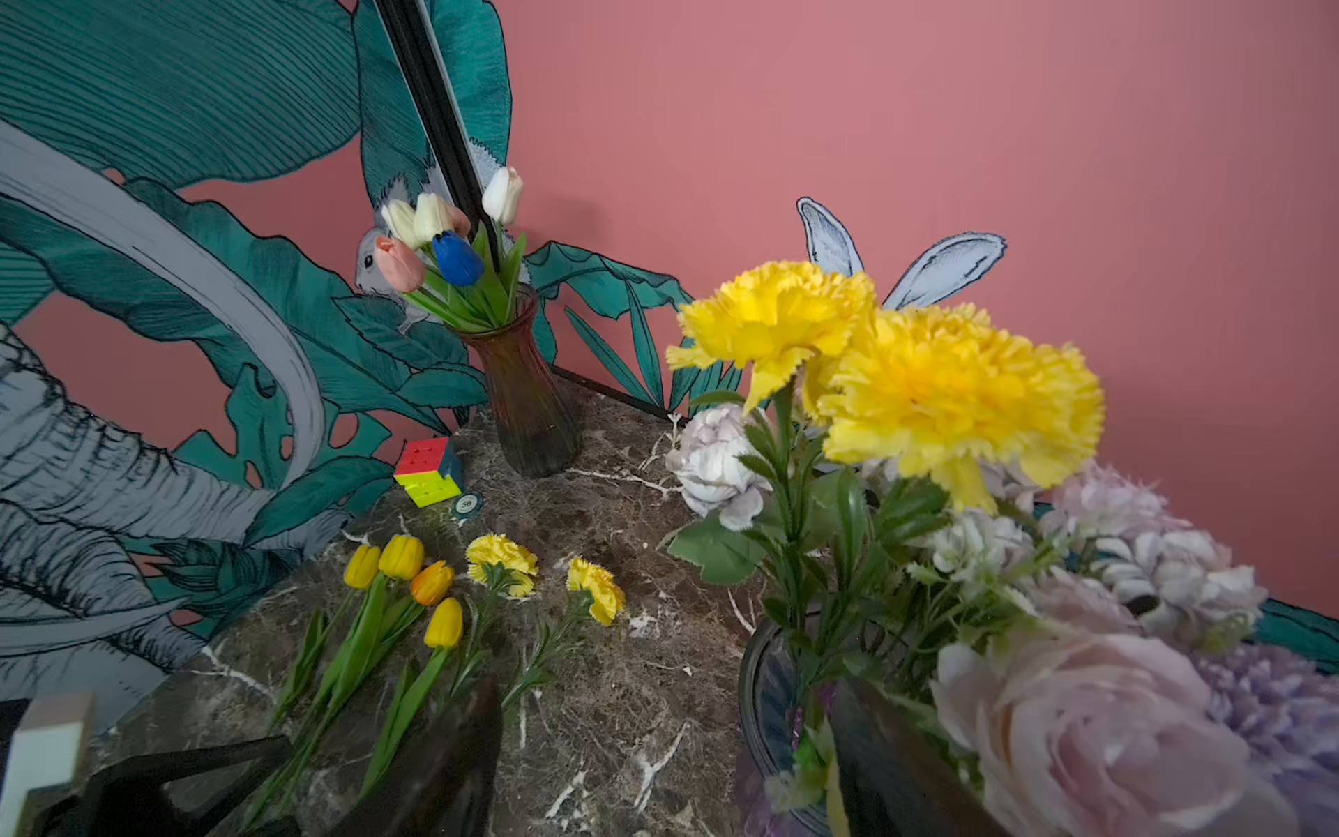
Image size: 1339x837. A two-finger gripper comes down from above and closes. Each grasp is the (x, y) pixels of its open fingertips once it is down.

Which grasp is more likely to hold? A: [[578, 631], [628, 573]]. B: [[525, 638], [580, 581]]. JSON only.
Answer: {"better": "A", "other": "finger_hits_object"}

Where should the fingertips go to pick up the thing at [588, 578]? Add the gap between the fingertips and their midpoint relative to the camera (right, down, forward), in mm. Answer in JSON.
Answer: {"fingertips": [[575, 617], [617, 567]], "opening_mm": 61, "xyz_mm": [-65, 149, 464]}

